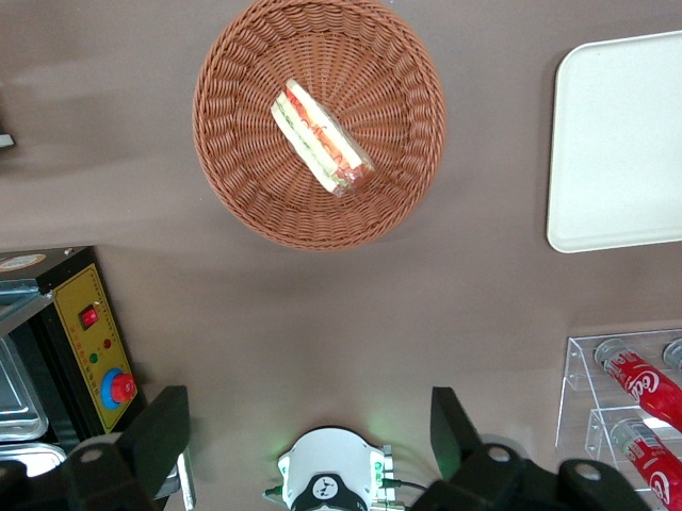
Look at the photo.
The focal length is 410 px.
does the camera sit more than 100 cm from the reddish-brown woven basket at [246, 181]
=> no
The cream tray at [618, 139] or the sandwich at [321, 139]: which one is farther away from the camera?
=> the cream tray
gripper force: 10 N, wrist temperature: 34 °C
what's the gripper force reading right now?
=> 10 newtons
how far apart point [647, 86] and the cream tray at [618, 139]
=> 6.5 cm
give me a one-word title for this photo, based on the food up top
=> sandwich
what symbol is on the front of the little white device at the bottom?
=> a white music note in a circle
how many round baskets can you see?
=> one
